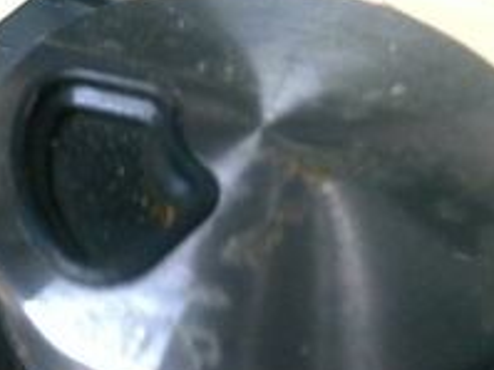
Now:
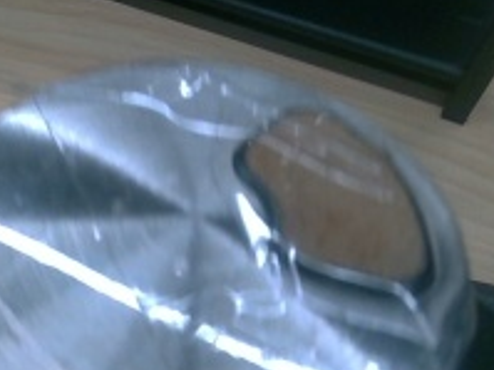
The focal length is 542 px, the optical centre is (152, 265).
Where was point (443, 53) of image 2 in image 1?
out of view
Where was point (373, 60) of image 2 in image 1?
out of view
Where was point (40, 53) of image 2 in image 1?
out of view
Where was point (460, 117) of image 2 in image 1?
out of view
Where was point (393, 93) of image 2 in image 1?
out of view
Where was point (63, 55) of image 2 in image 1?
out of view
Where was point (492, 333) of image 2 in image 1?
on the gripper
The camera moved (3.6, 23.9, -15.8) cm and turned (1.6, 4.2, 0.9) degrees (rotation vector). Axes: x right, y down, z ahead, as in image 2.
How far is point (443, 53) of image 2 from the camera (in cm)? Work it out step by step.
Match in image 1: out of view, so can't triangulate
Estimated depth ≈ 23.7 cm
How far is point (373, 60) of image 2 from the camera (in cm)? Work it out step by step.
Match in image 1: out of view, so can't triangulate
Estimated depth ≈ 24.6 cm
